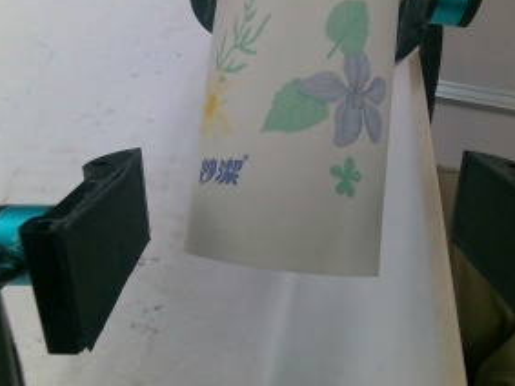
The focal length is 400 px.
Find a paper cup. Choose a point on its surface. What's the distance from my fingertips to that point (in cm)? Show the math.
Where the fingertips would meet: pixel (297, 193), depth ≈ 11.4 cm
Paper cup: pixel (288, 190), depth ≈ 9.9 cm
Ahead = object depth − fingertip depth = 9.9 − 11.4 = -1.5 cm
Right of the fingertips ≈ -0.3 cm
Down from the fingertips ≈ -0.2 cm
Distance = √(ahead² + right² + down²) = √((-1.5)² + (-0.3)² + (-0.2)²) = 1.5 cm
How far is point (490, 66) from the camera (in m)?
1.267
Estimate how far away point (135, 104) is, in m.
0.301
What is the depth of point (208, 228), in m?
0.106
